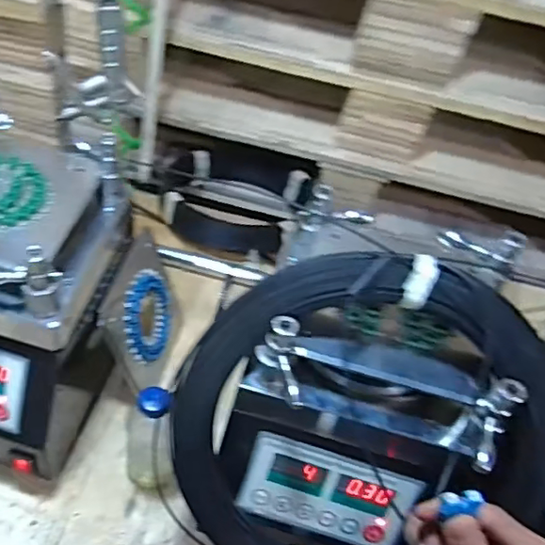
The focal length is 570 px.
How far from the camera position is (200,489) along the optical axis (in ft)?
1.656

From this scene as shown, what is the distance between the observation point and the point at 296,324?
0.467 meters

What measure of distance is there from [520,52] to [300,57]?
0.323 metres

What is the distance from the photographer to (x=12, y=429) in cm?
53.9

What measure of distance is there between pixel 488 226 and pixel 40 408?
0.880 m

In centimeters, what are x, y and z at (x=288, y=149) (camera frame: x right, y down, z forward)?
(1.2, -18.9, 106.8)

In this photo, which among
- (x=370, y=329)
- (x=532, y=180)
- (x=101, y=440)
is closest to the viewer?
(x=370, y=329)

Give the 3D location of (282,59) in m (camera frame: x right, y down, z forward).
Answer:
(-0.001, -0.307, 1.010)

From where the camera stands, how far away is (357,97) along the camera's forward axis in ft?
3.334

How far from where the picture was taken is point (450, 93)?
96.8 centimetres

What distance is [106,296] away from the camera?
25.29 inches

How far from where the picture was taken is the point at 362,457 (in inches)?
20.87

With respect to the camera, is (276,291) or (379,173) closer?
(276,291)

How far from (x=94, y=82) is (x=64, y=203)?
0.498ft

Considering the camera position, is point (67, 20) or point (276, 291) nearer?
point (276, 291)

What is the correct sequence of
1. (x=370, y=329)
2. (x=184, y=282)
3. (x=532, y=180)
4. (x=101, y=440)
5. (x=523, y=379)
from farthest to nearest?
(x=532, y=180) → (x=184, y=282) → (x=101, y=440) → (x=370, y=329) → (x=523, y=379)

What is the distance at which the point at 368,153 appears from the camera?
105.6cm

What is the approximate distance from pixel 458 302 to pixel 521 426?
0.109 metres

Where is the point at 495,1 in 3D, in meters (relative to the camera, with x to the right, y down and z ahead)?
(0.257, -0.313, 0.891)

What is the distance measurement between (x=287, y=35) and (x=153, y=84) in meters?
0.210

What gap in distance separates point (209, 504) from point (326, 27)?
28.95 inches

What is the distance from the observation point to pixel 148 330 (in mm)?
726

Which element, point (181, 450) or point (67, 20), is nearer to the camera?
point (181, 450)
